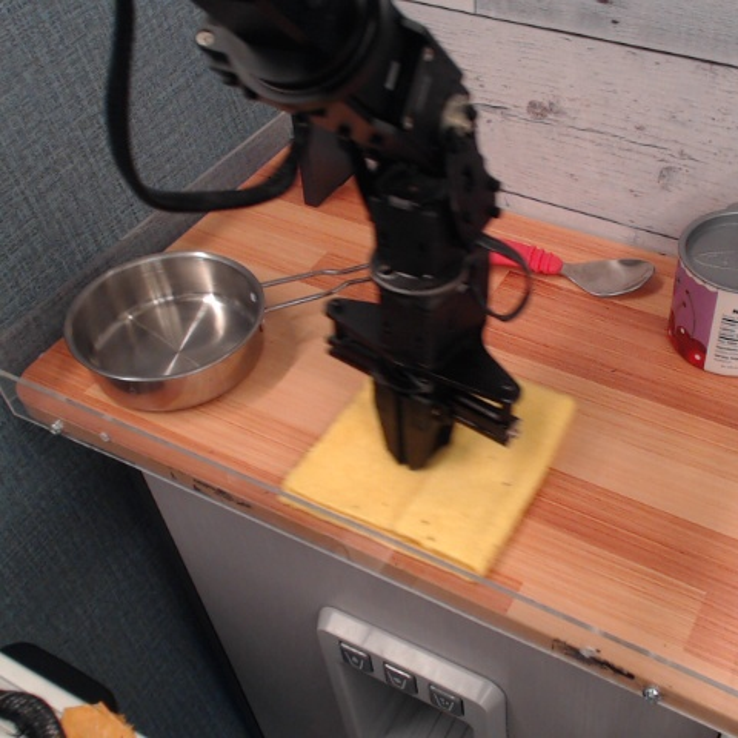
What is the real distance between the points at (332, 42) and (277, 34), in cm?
1.4
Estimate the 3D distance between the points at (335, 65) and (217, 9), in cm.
3.2
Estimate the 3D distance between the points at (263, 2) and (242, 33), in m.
0.024
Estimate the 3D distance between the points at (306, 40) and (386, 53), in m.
0.026
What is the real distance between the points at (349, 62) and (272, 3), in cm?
3.0
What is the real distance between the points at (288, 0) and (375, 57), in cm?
3.4
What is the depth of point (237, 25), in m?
0.237
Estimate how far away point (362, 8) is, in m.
0.244
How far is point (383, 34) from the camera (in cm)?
24.5
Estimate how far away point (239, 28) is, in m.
0.239
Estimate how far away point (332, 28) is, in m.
0.235
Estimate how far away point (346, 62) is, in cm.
24.5
